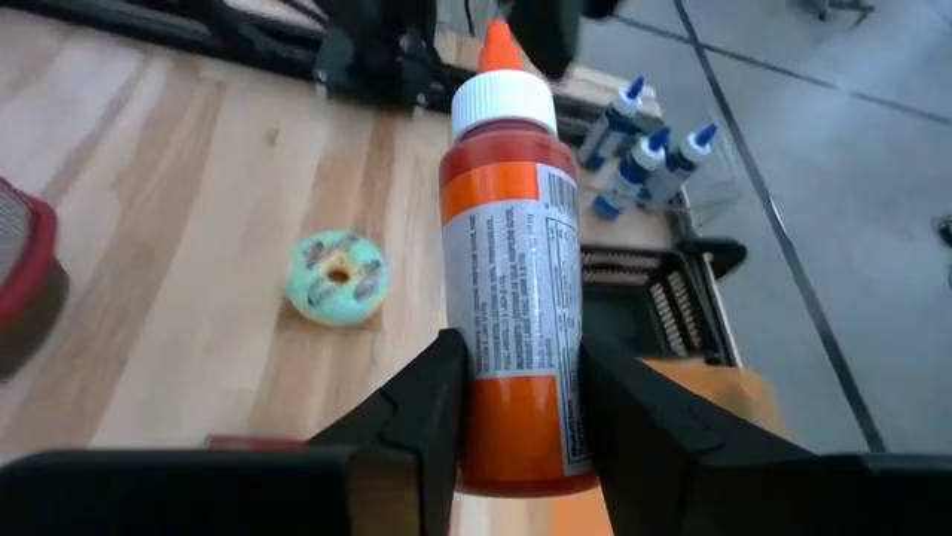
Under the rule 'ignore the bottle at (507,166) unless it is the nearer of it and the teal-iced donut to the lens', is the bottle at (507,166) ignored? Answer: no
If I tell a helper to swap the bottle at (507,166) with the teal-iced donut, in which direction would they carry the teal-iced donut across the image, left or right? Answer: right
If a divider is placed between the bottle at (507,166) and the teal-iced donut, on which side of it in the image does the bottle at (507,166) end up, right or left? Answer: right
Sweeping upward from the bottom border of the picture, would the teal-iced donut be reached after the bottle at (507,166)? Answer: no
